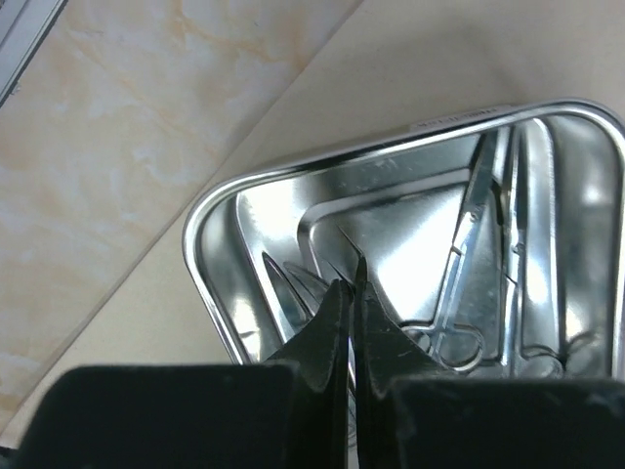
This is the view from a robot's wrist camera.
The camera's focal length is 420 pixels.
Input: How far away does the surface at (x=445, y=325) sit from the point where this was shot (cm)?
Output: 21.4 cm
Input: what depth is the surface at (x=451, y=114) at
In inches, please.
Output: 6.7 in
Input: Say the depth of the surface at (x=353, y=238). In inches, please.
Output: 7.7 in
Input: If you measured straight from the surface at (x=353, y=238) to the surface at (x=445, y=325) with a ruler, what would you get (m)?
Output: 0.070 m
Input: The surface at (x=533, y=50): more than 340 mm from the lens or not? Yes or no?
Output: No
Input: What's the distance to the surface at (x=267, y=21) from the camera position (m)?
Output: 0.162 m
